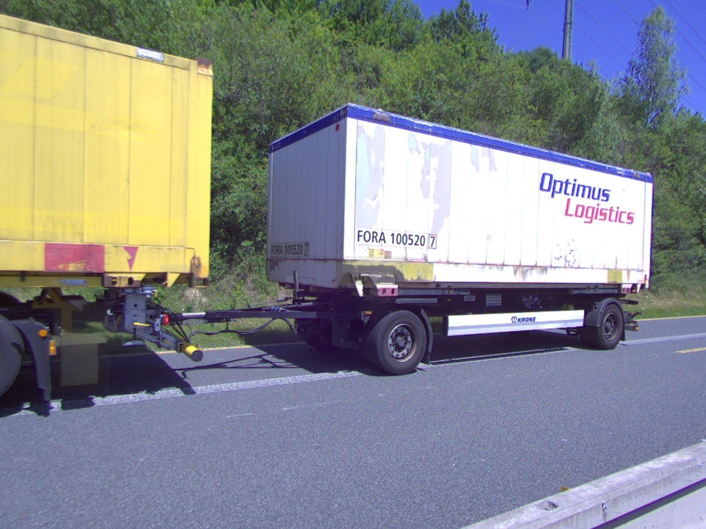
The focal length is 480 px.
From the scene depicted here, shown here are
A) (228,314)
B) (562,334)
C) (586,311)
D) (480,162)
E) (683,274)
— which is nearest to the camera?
(228,314)

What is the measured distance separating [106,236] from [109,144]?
867 millimetres

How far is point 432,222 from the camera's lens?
684 cm

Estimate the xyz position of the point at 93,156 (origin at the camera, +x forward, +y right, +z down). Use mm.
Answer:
(4514, -2495, -999)

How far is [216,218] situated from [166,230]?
54 centimetres

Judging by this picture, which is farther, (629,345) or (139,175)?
(629,345)

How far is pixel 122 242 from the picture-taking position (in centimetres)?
469

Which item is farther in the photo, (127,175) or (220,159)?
(220,159)

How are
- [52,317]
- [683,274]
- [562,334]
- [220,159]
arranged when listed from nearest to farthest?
[52,317] → [220,159] → [562,334] → [683,274]

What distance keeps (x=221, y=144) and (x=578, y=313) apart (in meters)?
7.22

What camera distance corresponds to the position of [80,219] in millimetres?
4491

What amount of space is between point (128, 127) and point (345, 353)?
4701 mm

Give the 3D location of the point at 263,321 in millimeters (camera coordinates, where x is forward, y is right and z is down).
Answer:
(5705, -1076, 663)

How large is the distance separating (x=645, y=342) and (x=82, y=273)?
33.9 ft

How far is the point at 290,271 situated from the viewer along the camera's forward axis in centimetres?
574

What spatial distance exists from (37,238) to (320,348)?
16.0ft

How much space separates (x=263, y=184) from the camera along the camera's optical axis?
5.53 meters

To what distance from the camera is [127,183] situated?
15.5ft

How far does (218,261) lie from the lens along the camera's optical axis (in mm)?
5221

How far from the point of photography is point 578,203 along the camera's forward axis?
875 centimetres

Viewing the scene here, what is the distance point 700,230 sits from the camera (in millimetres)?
27115

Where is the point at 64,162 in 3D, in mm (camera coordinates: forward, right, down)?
(4438, -2736, -932)

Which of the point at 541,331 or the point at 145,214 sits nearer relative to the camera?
the point at 145,214
